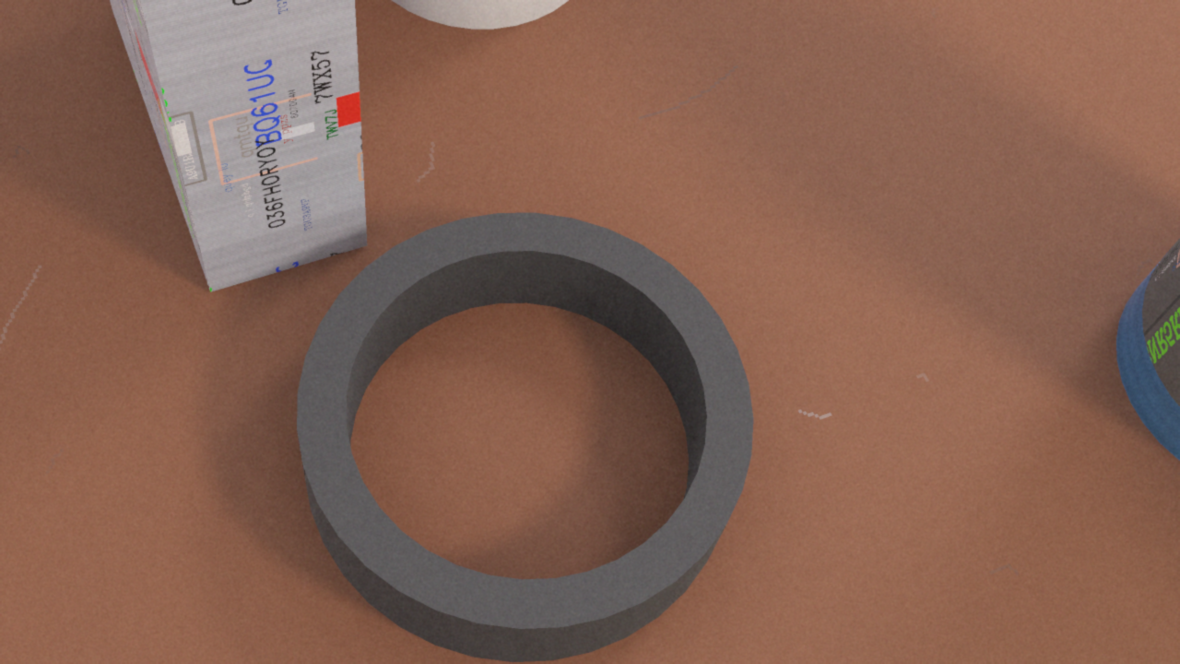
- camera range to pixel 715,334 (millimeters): 328
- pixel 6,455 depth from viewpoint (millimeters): 323
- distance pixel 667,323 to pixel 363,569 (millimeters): 85
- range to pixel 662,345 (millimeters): 339
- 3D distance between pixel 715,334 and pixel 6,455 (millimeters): 156
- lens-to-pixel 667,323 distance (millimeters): 330
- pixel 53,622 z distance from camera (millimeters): 308
